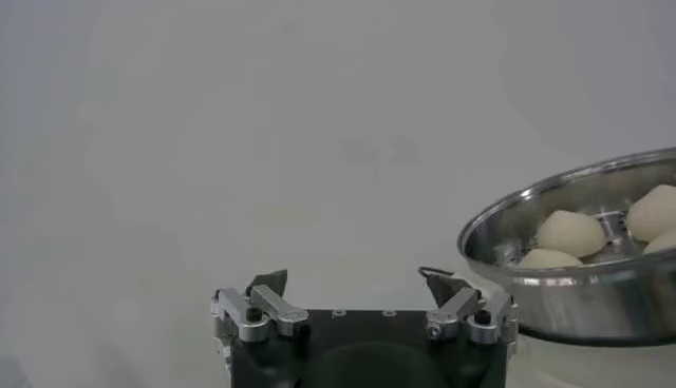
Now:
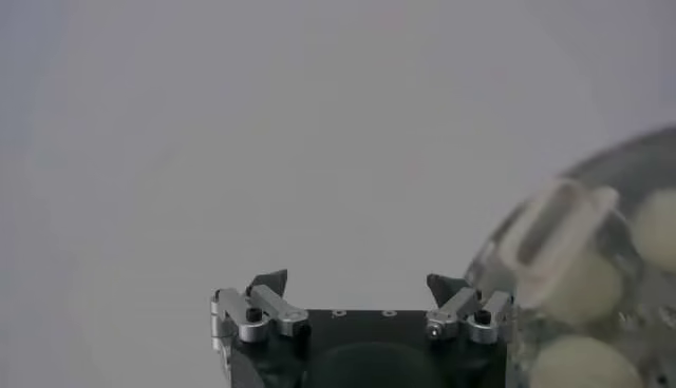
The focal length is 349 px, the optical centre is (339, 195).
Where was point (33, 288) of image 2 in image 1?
[153, 99]
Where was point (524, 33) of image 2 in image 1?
[612, 53]
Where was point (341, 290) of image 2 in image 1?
[378, 198]
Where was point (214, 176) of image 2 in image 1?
[318, 69]
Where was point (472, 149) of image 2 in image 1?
[526, 132]
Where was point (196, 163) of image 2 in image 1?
[308, 53]
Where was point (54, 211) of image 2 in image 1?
[188, 46]
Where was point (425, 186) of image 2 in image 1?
[476, 145]
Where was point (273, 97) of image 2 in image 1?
[386, 24]
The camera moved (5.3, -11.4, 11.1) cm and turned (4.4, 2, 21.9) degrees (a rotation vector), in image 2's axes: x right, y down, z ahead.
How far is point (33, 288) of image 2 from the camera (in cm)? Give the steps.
Match in image 1: (153, 99)
Lens distortion: small
Without the rotation = (153, 99) rotated by (-4.4, -2, -21.9) degrees = (122, 204)
Disparity in x = 122 - 33 = 89 px
Pixels from centre = 122 - 339 = -217 px
Depth = (focal length * move right - pixels from centre * move ahead) / disparity = (349 * 5.3 - (-217) * 11.1) / 89 = (1849.7 - (-2408.7)) / 89 = 4258.4 / 89 = 47.8 cm
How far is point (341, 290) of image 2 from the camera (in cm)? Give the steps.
Match in image 1: (378, 198)
Lens distortion: small
Without the rotation = (378, 198) rotated by (-4.4, -2, -21.9) degrees = (369, 212)
Disparity in y = 212 - 290 = -78 px
Pixels from centre = 212 - 195 = 17 px
Depth = (focal length * move down - pixels from centre * move ahead) / disparity = (349 * (-11.4) - 17 * 11.1) / (-78) = (-3978.6 - 188.7) / (-78) = -4167.3 / (-78) = 53.4 cm
